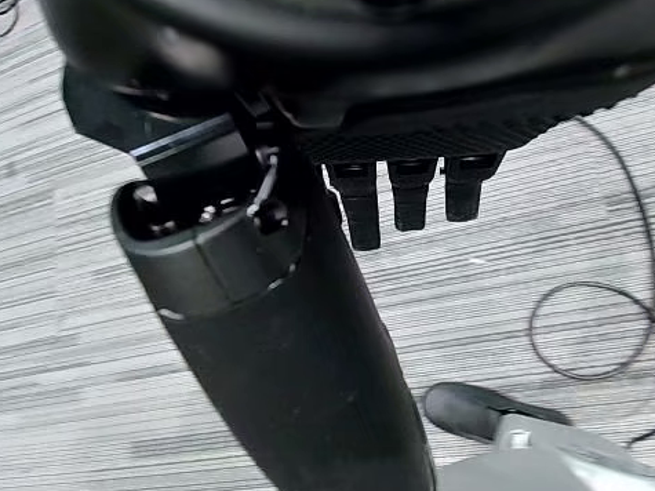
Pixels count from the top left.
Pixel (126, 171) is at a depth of 85 centimetres.
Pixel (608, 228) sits 56 centimetres from the camera.
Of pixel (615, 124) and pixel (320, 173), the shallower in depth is pixel (320, 173).
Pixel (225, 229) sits 7 centimetres from the camera.
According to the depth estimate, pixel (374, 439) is 9 centimetres from the camera.
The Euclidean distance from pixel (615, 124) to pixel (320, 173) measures 66 centimetres.
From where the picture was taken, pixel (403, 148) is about 8 centimetres away.
